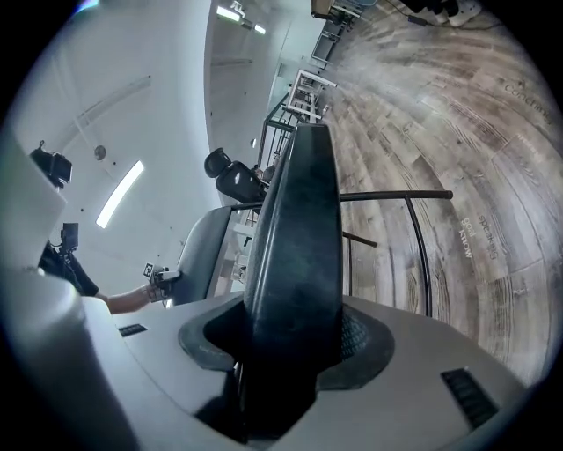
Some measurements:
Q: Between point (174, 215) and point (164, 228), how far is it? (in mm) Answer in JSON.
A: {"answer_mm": 663}
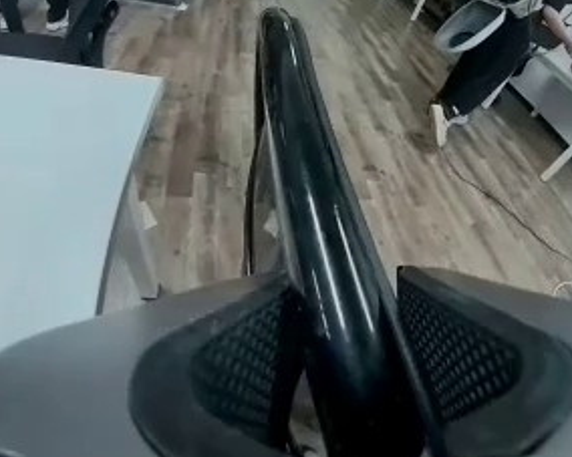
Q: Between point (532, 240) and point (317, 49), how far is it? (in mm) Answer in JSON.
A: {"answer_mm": 2015}
